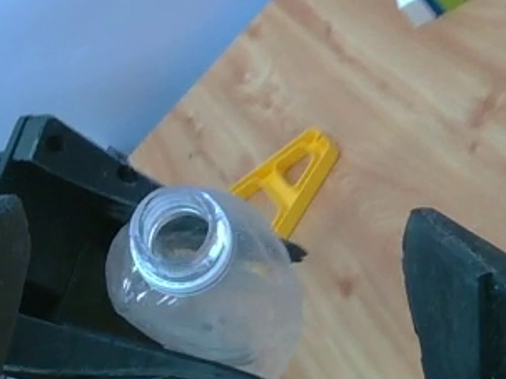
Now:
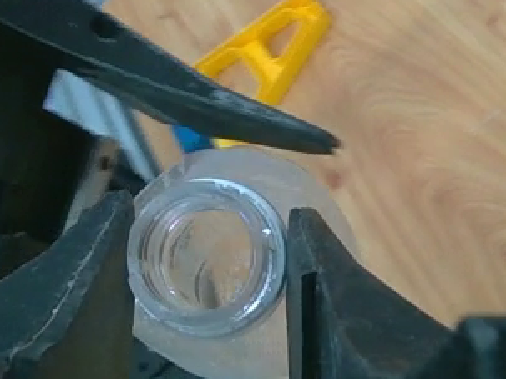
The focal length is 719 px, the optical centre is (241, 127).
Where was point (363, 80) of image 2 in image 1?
[368, 202]
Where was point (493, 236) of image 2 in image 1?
hidden
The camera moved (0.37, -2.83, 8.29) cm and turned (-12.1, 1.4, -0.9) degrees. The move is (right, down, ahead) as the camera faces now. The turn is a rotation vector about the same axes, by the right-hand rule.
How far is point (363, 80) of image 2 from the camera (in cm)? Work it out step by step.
In image 1: (368, 202)
Lens distortion: small
Corrected for the turn = (368, 202) rotated by (12.1, -1.4, 0.9) degrees = (350, 51)
Parallax in y = 51 - 80 = -29 px
Pixels from centre = 51 - 127 = -76 px
Depth = (focal length · move down - pixels from centre · move ahead) / parallax = (719 · (-2.83) - (-76) · 8.29) / (-29) = (-2034.77 - (-630.04)) / (-29) = -1404.73 / (-29) = 48.4 cm
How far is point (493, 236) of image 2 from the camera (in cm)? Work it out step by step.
In image 1: hidden, so can't triangulate
Depth by eye ≈ 39.7 cm
